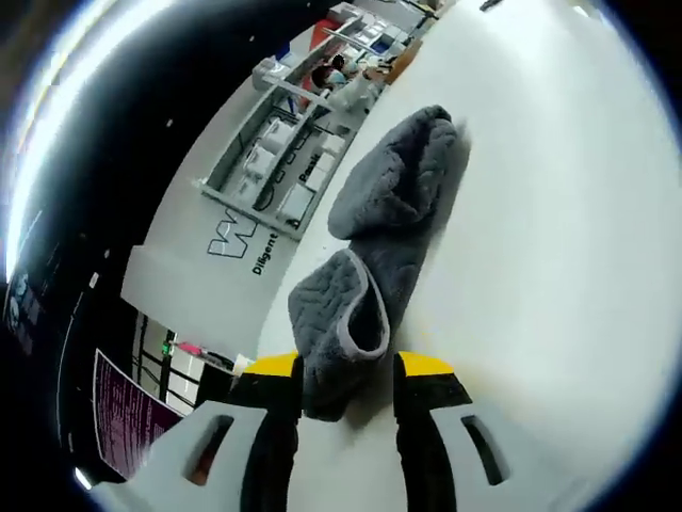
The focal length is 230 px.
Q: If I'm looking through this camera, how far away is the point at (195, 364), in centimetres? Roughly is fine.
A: 250 cm
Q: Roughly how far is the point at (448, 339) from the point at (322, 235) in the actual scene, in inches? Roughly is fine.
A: 21 in
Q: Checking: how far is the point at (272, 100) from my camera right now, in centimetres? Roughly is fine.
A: 228 cm
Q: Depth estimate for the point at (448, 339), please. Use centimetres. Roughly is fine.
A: 12 cm
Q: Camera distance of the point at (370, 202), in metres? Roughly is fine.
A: 0.19 m
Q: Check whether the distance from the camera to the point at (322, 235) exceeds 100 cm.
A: No
